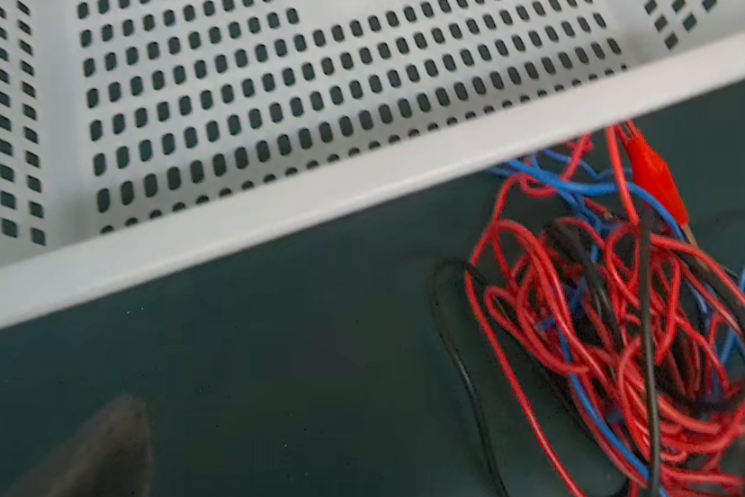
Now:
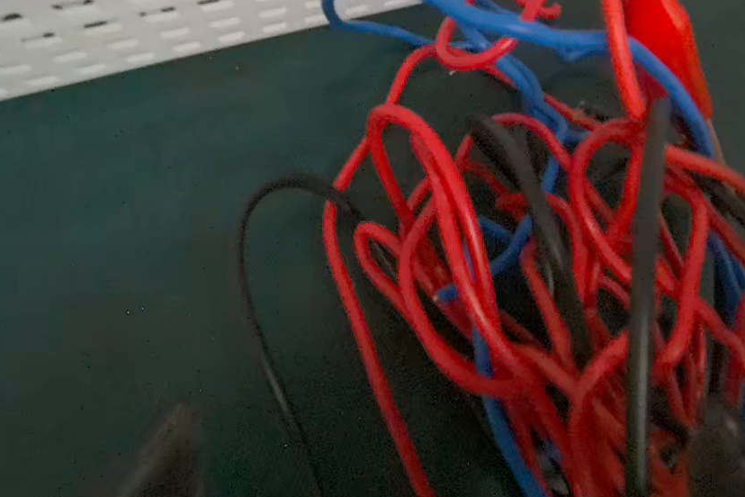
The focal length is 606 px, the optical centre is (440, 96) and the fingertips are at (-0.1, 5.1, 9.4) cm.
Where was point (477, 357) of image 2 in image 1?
[564, 354]
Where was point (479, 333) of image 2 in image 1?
[565, 342]
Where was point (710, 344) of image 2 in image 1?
[687, 340]
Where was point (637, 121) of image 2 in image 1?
[636, 225]
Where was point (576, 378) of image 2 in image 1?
[616, 361]
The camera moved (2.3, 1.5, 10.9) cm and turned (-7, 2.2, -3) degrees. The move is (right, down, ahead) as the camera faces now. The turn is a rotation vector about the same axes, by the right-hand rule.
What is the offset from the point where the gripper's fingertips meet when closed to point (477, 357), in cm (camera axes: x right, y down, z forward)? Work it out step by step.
Match in image 1: (564, 354)
Lens distortion: small, but non-square pixels can throw off triangulation
Depth by eye ≈ 11.2 cm
Right of the camera ≈ 0.7 cm
Down from the camera ≈ 4.5 cm
Offset = (right, down, depth) − fingertips = (0.7, 4.5, 11.2) − (-0.1, 5.1, 9.4) = (0.8, -0.6, 1.8) cm
Would closing now pinch that exact spot? no
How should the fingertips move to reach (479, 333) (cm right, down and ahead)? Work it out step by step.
Match in image 1: (565, 342)
Lens distortion: small, but non-square pixels can throw off triangulation
Depth by eye ≈ 11.2 cm
Right of the camera ≈ 0.7 cm
Down from the camera ≈ 4.1 cm
Offset = (right, down, depth) − fingertips = (0.7, 4.1, 11.2) − (-0.1, 5.1, 9.4) = (0.8, -1.0, 1.8) cm
Would closing now pinch that exact spot? no
